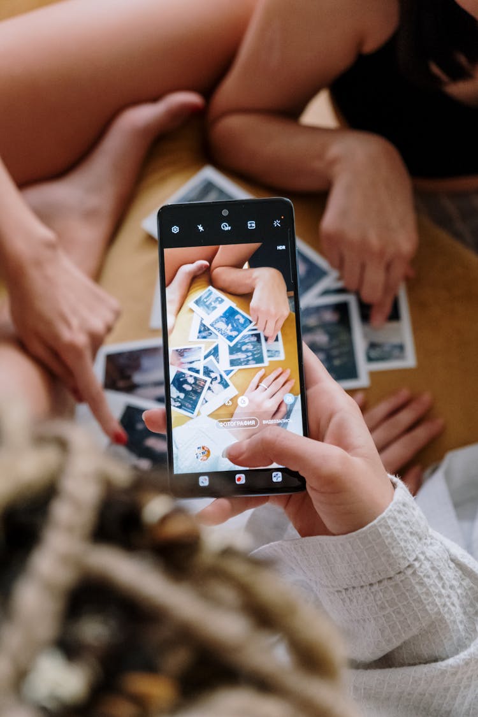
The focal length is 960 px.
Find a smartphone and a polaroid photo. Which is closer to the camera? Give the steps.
Smartphone: at (229, 340), depth ≈ 58.7 cm
Polaroid photo: at (200, 193), depth ≈ 77.6 cm
Comparison: 58.7 < 77.6
Closer: smartphone
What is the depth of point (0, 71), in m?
0.727
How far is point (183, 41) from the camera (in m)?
0.762
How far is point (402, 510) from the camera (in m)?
0.530
